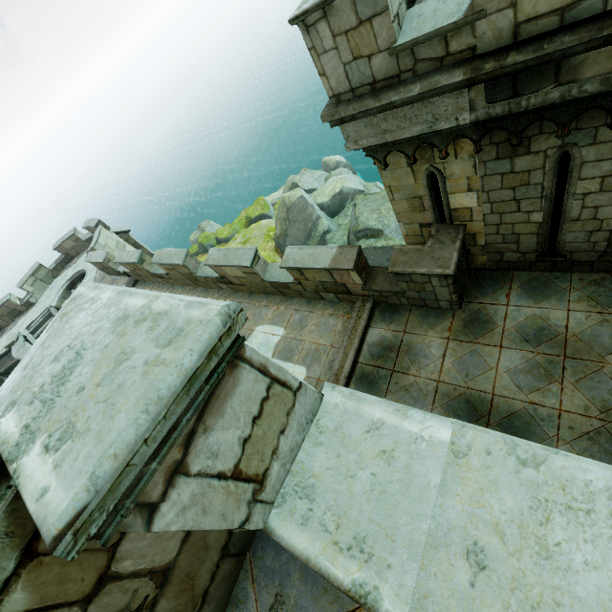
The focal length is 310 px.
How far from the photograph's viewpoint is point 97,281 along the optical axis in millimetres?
19109

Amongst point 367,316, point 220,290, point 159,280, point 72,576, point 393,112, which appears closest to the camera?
point 72,576

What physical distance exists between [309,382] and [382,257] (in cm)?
1528

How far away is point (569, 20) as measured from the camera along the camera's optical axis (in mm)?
3180

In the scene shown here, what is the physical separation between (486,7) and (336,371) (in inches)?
261

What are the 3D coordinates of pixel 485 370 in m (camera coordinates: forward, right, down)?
(6.16, 3.61, 1.30)

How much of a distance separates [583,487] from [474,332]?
251 inches

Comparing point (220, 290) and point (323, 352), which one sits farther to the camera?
point (220, 290)

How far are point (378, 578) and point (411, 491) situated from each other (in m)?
0.28

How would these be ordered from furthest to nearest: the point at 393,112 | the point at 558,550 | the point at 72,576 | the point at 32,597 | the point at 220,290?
the point at 220,290
the point at 393,112
the point at 72,576
the point at 32,597
the point at 558,550

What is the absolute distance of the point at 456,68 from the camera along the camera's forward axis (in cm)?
380

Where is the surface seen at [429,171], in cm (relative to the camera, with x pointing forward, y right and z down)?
(562, 227, -247)

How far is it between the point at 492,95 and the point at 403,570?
5.16 metres

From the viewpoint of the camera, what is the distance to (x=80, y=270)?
21.9 metres

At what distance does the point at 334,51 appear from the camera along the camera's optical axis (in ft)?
14.0

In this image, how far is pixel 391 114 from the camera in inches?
186

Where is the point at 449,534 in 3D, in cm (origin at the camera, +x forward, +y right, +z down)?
(97, 46, 73)

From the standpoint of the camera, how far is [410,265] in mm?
6449

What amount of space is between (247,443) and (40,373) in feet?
2.66

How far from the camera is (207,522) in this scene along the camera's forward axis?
99cm

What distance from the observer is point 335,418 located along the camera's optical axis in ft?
4.58

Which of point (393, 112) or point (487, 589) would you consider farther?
point (393, 112)

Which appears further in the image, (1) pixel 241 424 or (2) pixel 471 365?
(2) pixel 471 365
